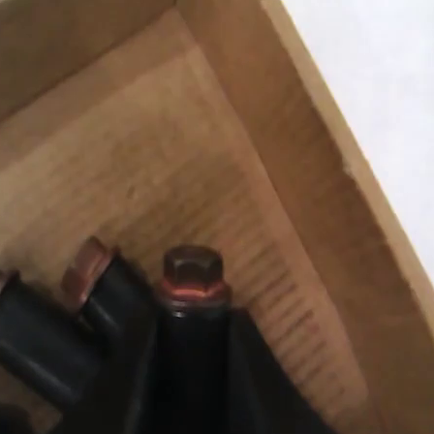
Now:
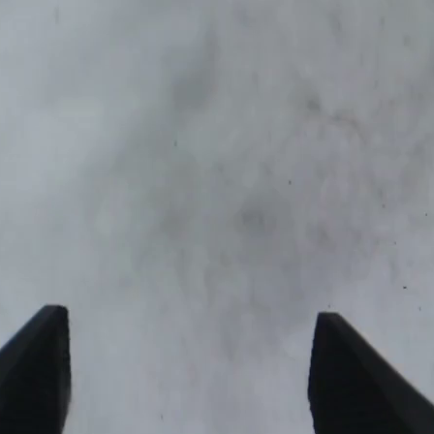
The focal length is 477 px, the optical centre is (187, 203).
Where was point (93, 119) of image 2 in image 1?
out of view
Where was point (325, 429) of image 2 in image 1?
on the gripper
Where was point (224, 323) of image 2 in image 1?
out of view
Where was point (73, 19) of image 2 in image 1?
out of view
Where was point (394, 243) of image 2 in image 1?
out of view
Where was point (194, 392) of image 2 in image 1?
out of view
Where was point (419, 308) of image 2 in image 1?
out of view
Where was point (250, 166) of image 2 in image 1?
out of view
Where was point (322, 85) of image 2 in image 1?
out of view
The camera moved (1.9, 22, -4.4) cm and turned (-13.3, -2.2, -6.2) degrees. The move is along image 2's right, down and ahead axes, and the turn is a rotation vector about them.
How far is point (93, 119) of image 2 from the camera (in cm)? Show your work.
Match in image 1: out of view, so can't triangulate
Depth: about 23.9 cm
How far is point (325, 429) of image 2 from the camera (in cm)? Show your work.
Match in image 1: it moves with the camera, so can't triangulate
Depth: about 10.6 cm
